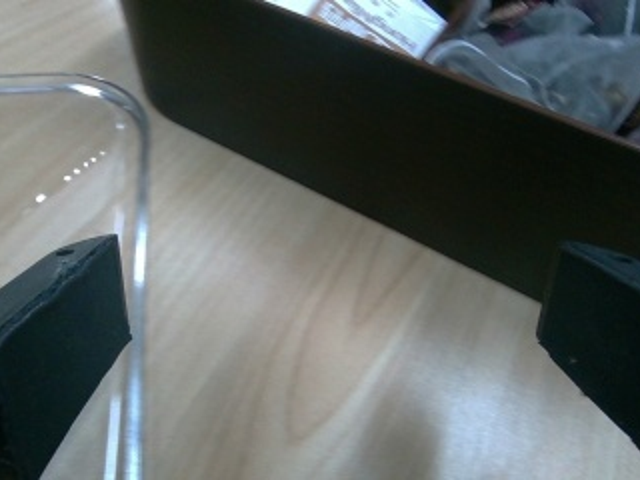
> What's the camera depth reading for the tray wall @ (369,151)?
Its depth is about 13.5 centimetres.
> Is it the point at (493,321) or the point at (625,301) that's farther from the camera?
the point at (493,321)
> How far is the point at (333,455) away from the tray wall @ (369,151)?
That's roughly 8.7 centimetres.
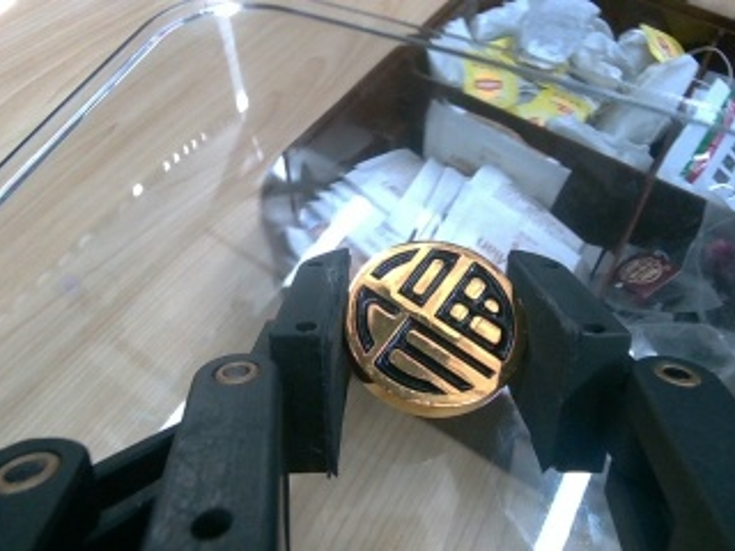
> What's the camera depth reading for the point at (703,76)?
Its depth is about 27.1 centimetres.
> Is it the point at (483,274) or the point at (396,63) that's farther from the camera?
the point at (396,63)
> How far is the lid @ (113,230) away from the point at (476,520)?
That's roughly 21.3 centimetres.
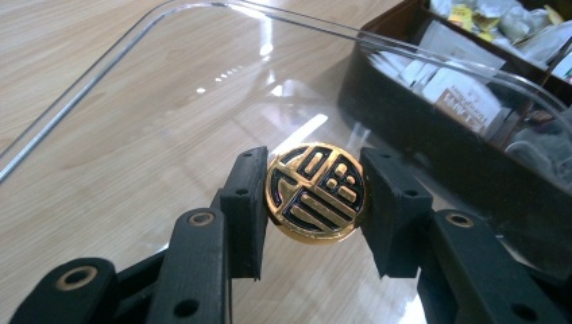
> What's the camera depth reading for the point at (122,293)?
Its depth is about 6.1 centimetres.
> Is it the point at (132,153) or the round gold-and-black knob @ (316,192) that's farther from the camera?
the point at (132,153)
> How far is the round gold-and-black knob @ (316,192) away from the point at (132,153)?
That's roughly 17.7 centimetres.
